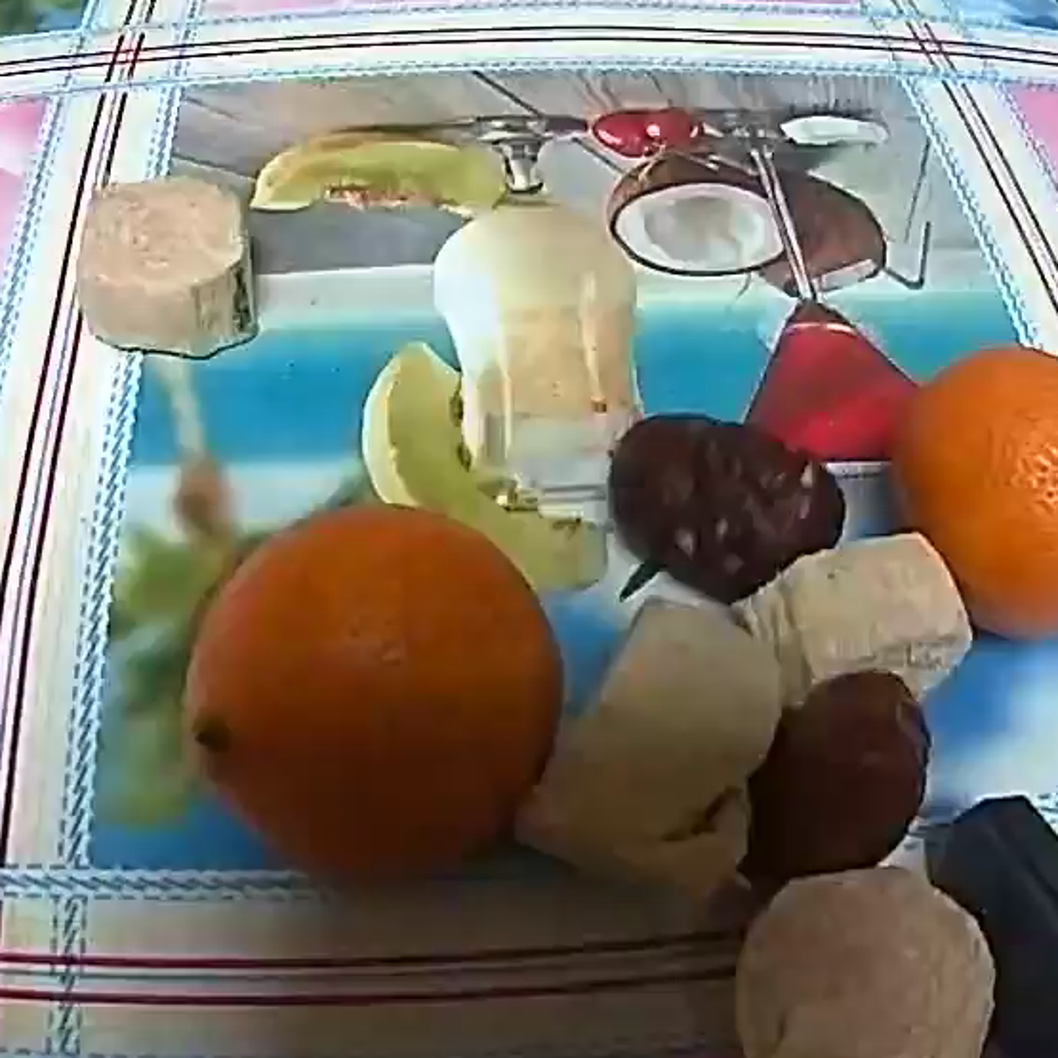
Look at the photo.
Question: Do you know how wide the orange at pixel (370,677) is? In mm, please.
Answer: Approximately 31 millimetres.

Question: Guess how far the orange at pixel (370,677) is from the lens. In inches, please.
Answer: It's about 3.6 inches away.

